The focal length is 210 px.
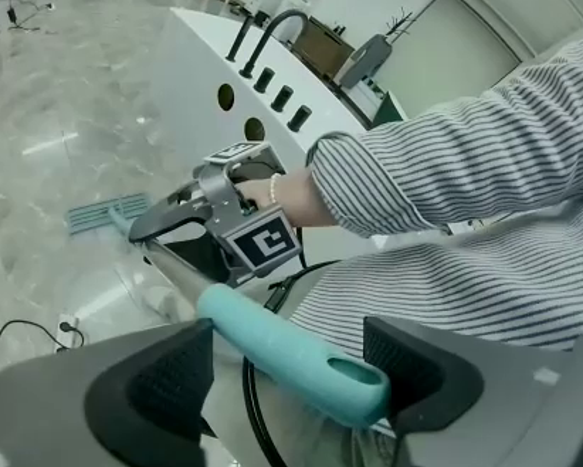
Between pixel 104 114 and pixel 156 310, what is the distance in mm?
1052

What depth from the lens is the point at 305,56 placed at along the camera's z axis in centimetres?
279.2

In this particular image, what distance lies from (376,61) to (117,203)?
3.557 meters

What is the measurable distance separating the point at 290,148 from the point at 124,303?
2.609 feet

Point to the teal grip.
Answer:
(287,354)

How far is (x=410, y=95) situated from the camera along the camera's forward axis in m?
2.619

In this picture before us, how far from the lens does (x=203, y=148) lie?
91.9 cm

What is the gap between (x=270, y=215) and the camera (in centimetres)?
17.2

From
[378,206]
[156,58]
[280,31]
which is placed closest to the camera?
[378,206]

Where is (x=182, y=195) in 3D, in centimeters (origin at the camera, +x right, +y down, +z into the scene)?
(-11.9, -4.1, 21.6)

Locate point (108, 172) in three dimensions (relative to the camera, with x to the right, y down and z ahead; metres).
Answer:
(-0.818, -0.261, 0.759)

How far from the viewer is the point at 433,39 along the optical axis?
2041mm

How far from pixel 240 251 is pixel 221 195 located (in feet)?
0.190

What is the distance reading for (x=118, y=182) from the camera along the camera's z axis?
77.4 cm

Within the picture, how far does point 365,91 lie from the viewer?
2901 millimetres

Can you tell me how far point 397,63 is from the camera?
2.465 metres

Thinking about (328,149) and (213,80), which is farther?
(213,80)

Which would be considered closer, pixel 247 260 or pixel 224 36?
pixel 247 260
